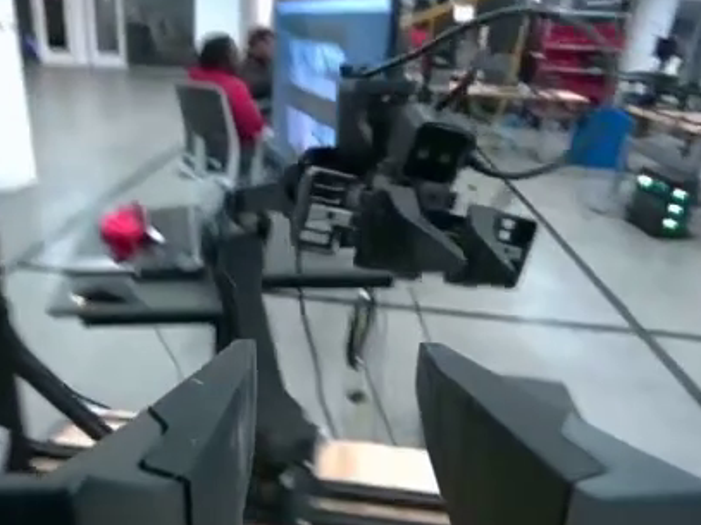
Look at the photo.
Seen from the camera, the spot at (576, 475) lies at a depth of 6 centimetres.
The camera sees the spot at (612, 410) at a depth of 260 centimetres.
The spot at (636, 171) and the spot at (612, 410) sit about 328 centimetres from each other.
The distance between the lens and the spot at (150, 147) is 524 centimetres.
The spot at (300, 460) appears at a camera distance of 77 centimetres.
Between the spot at (310, 45) and the spot at (76, 143), the nearer to the camera turns out to be the spot at (310, 45).
From where the picture was taken, the spot at (636, 171) is about 522 centimetres away.
